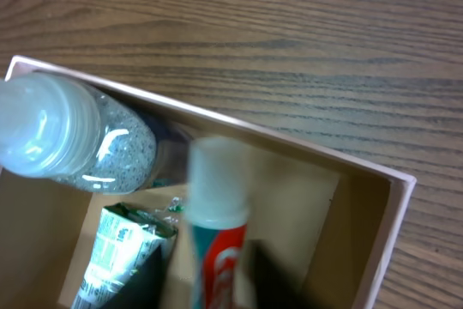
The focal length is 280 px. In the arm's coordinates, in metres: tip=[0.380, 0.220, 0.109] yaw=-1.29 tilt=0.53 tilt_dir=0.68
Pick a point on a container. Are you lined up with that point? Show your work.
Container: at (330, 202)
Spot straight below the gripper: (238, 209)
Error right in the picture: about 0.064 m
Error up in the picture: about 0.006 m
Picture right, in the arm's axes = (cos(yaw), sin(yaw)) = (cos(-1.29), sin(-1.29)) = (0.277, -0.961)
Picture up, in the arm's axes = (-sin(yaw), cos(yaw)) = (0.961, 0.277)
Move = error right * picture right + error up * picture up = 0.064 * (0.277, -0.961) + 0.006 * (0.961, 0.277) = (0.023, -0.060) m
New position = tip + move = (0.380, 0.220) + (0.023, -0.060) = (0.403, 0.160) m
Distance to move = sqrt(0.023^2 + (-0.060)^2) = 0.064 m
Lined up (within 0.02 m)? 0.064 >= 0.02, so no
